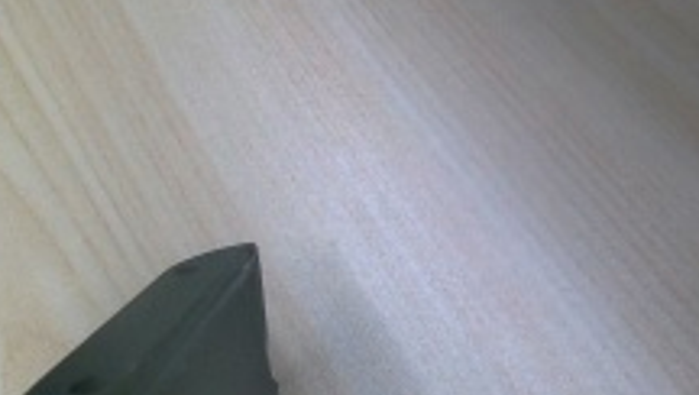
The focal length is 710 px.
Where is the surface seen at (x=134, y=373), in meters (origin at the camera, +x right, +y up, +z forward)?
(-0.018, -0.016, 0.065)

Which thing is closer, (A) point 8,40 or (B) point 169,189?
(B) point 169,189

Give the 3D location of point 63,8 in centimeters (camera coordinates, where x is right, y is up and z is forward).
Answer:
(-5.6, 3.8, 15.6)

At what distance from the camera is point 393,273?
11.1cm

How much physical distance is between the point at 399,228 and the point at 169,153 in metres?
0.044

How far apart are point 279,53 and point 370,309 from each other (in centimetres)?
5.7

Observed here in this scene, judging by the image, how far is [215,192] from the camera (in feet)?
0.411

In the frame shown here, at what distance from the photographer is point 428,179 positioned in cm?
12.0

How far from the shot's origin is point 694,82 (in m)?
0.121

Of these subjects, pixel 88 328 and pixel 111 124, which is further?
pixel 111 124

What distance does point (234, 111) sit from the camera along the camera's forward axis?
5.29 inches

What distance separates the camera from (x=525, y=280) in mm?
106

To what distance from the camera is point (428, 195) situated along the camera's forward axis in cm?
11.8

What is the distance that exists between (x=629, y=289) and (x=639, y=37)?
0.053m

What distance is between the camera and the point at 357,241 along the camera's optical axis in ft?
0.379

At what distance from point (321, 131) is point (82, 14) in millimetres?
59

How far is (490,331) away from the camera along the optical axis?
0.103 meters

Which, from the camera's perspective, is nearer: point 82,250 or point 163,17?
point 82,250

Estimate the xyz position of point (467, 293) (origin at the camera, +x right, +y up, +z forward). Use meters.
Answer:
(0.018, -0.015, 0.107)

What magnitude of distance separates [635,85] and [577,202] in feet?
0.091
